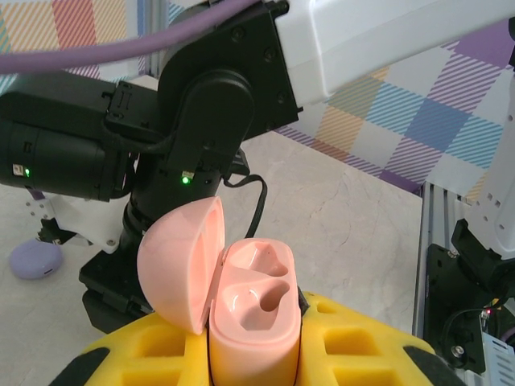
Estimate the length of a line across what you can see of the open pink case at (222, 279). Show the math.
Real size ≈ 4.6 cm
Opposite edges: (168, 213), (296, 369)
Apparent size = √((296 − 168)² + (369 − 213)²) = 202 px
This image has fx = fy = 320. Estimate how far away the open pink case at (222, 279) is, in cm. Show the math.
Depth = focal length × real size ÷ apparent size = 320 × 4.6 ÷ 202 = 7.3 cm
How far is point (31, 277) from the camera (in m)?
0.336
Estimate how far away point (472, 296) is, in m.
0.401
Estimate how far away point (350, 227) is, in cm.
52.5
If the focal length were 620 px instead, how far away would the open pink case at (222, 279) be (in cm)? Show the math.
Depth = focal length × real size ÷ apparent size = 620 × 4.6 ÷ 202 = 14.1 cm
